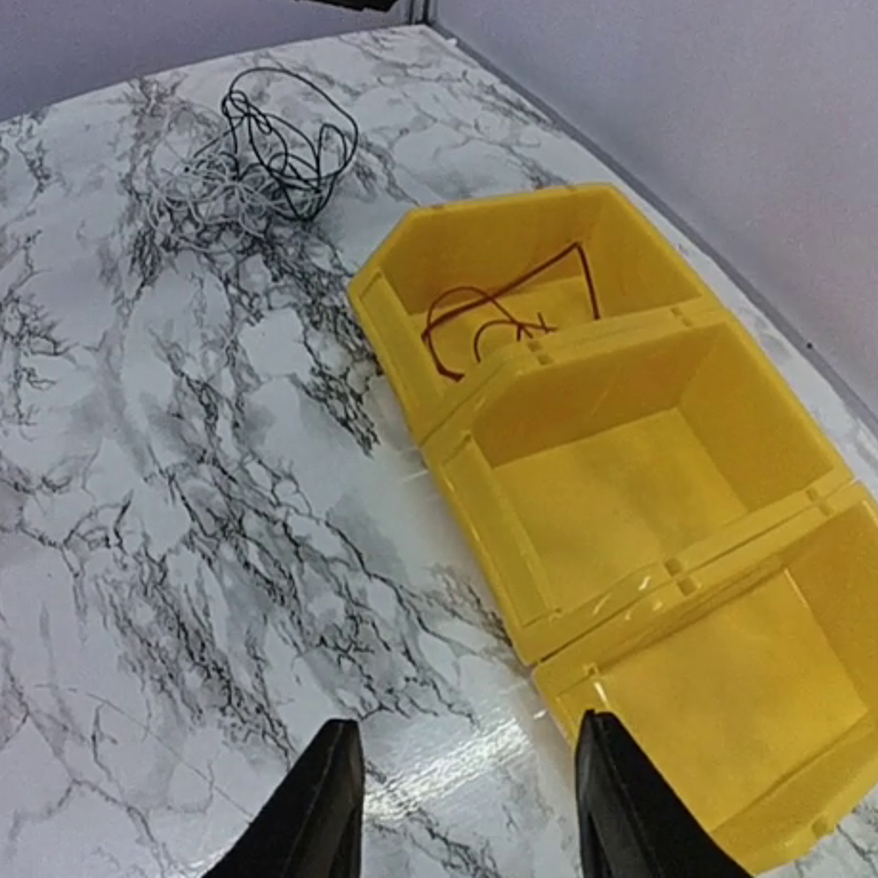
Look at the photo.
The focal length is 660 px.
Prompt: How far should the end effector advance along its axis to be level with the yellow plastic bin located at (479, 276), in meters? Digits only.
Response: 0.345

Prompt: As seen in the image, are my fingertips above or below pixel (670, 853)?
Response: Above.

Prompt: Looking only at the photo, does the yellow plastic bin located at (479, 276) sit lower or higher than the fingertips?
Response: Higher.

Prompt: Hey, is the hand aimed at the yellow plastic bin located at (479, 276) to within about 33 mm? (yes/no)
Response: Yes.

